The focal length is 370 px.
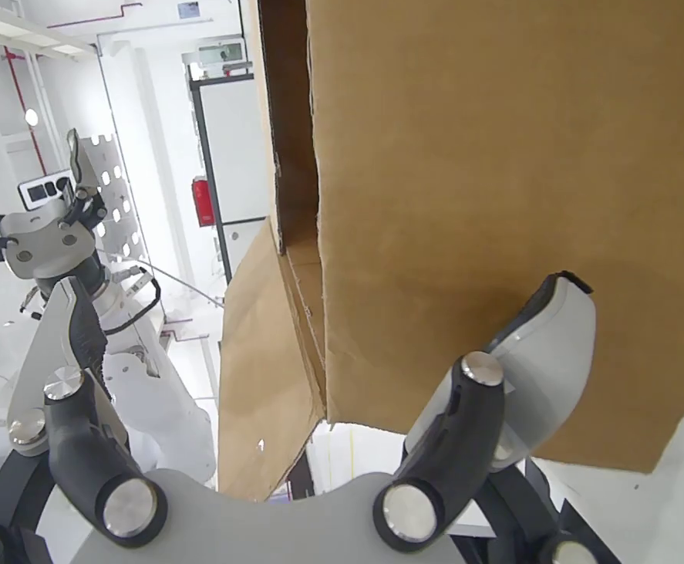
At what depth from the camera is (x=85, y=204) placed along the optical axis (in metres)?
0.289

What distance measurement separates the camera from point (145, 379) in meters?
0.435

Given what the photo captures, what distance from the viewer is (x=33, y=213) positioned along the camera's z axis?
0.924ft

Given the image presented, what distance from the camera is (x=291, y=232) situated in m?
0.341

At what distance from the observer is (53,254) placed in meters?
0.290

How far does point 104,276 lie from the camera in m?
0.343
